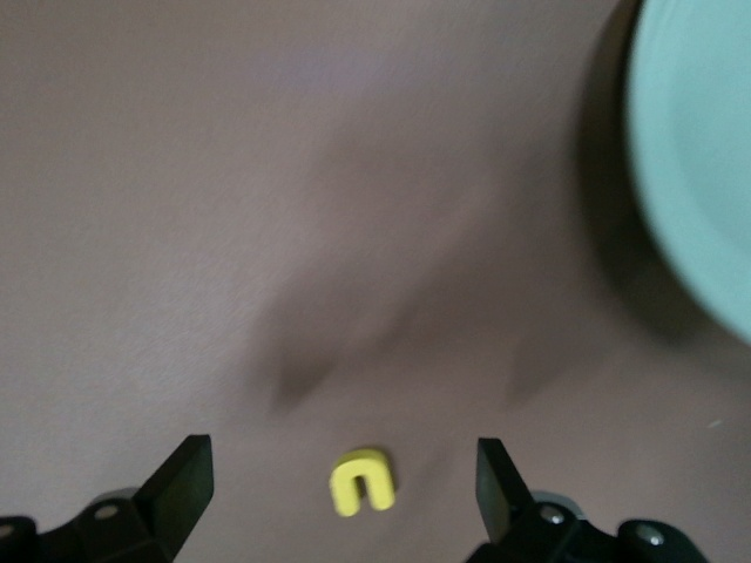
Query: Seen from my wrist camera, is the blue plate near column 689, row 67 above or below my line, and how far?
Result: Up: 13.7 cm
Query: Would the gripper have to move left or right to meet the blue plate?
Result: Right
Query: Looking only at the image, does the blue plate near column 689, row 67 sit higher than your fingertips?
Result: Yes
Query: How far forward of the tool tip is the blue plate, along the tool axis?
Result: 1.2 cm
